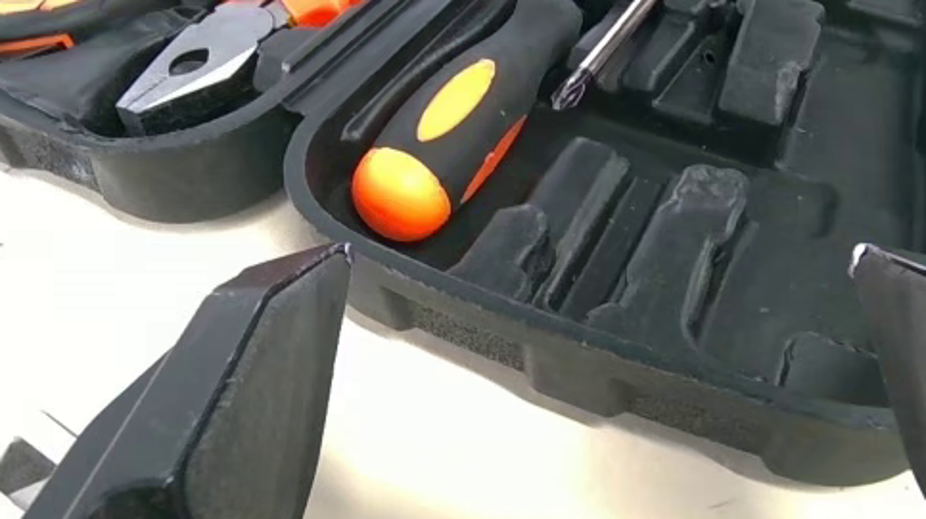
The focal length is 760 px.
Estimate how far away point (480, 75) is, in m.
0.173
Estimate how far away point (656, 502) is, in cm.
13.0
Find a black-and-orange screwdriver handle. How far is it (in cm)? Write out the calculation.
Pixel: (443, 142)
Edge pixels: (429, 81), (510, 145)
Size in the image = sqrt((510 - 429)**2 + (145 - 81)**2) = 103 px
Physical size ~ 2.3 cm
Distance = focal length * physical size / size in the image = 760 * 2.3 / 103 = 17.0 cm
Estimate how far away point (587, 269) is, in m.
0.158
